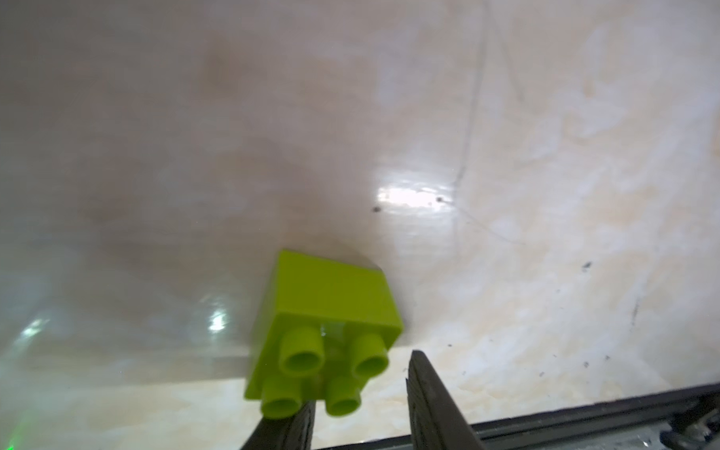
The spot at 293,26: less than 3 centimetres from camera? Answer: no
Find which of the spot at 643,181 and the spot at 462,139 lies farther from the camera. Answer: the spot at 643,181
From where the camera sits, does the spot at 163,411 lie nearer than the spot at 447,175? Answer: no
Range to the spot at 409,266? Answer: 8.2 centimetres
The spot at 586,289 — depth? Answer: 11.1 centimetres
